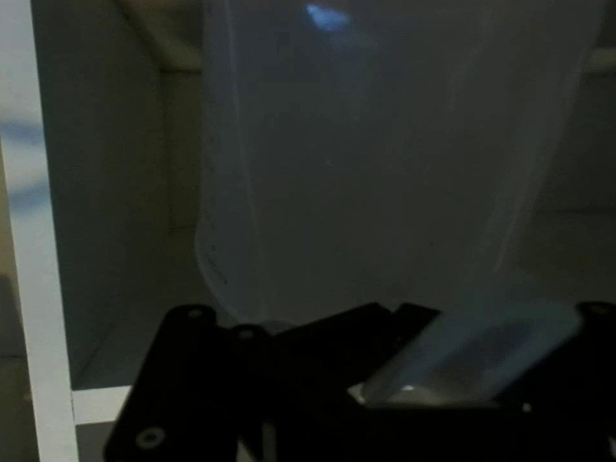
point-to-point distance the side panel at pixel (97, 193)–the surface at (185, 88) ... 32.4 centimeters
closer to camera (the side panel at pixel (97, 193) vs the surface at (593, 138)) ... the side panel at pixel (97, 193)
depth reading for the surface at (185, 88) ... 50.7 centimeters
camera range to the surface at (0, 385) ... 49.0 centimeters
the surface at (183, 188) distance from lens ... 52.8 centimeters
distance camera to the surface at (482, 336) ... 11.6 centimeters
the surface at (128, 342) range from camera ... 20.3 centimeters
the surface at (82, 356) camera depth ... 17.8 centimeters
